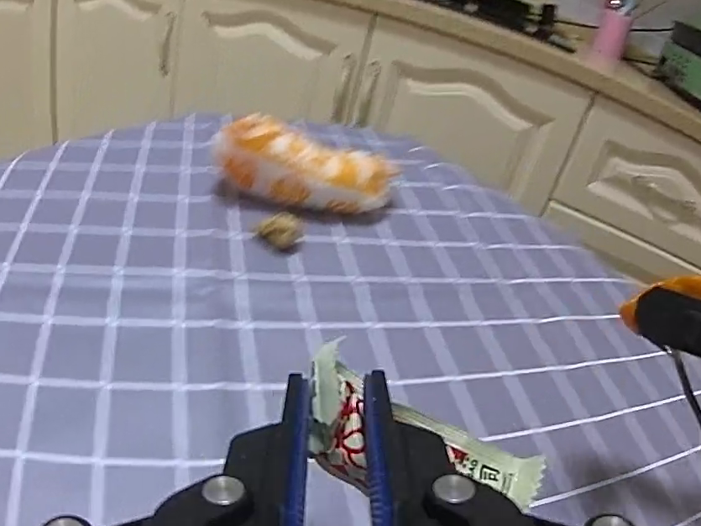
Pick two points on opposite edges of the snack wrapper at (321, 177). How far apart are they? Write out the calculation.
Real size ≈ 12.2 cm
Edges: (213, 138), (387, 201)
Apparent size = √((387 − 213)² + (201 − 138)²) = 185 px
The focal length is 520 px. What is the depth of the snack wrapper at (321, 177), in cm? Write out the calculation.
Distance from the camera = focal length × real size ÷ apparent size = 520 × 12.2 ÷ 185 = 34.3 cm
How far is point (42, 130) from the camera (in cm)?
119.5
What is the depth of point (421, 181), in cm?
42.0
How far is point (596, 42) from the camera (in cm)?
105.0
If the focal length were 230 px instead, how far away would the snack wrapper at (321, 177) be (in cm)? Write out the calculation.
Distance from the camera = focal length × real size ÷ apparent size = 230 × 12.2 ÷ 185 = 15.2 cm
